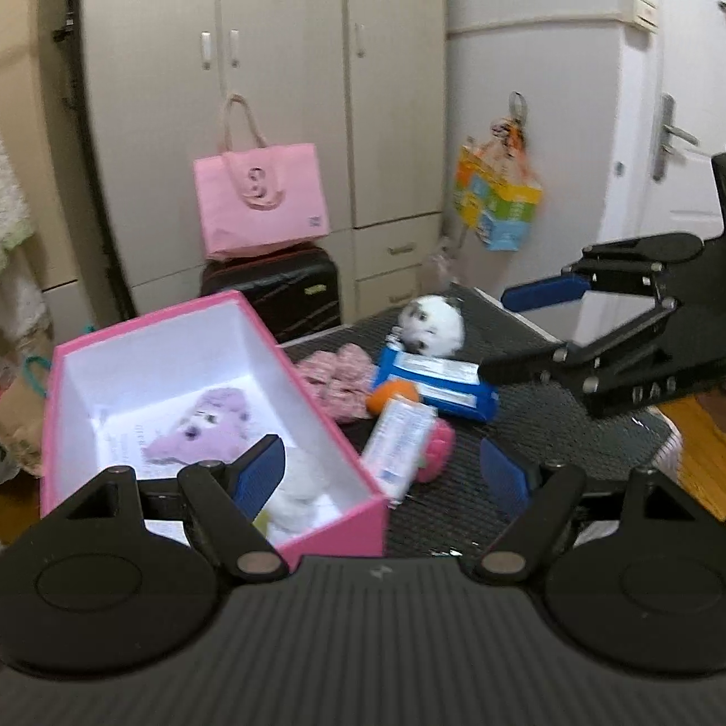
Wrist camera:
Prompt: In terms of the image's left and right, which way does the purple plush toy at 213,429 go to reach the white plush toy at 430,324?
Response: right

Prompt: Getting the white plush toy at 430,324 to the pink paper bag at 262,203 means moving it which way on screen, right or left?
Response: left

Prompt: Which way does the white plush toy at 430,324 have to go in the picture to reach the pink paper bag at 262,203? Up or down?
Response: up

